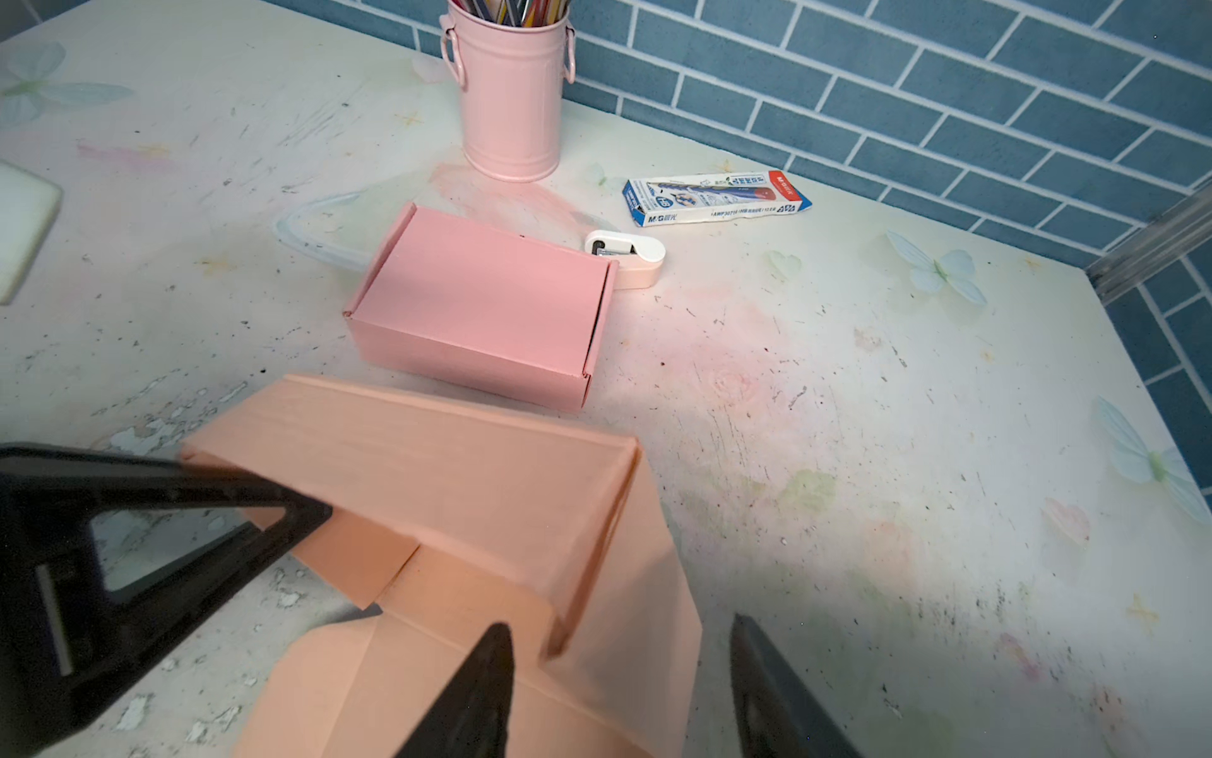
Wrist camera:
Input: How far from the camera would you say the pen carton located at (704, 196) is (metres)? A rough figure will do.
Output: Close to 0.43 metres.
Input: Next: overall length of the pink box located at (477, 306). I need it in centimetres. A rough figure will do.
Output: 16 centimetres.
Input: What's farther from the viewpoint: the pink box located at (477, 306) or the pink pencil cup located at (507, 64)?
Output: The pink pencil cup sits farther back.
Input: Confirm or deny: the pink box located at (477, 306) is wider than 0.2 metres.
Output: no
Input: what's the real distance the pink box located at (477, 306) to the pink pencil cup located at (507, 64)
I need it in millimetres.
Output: ~191 millimetres
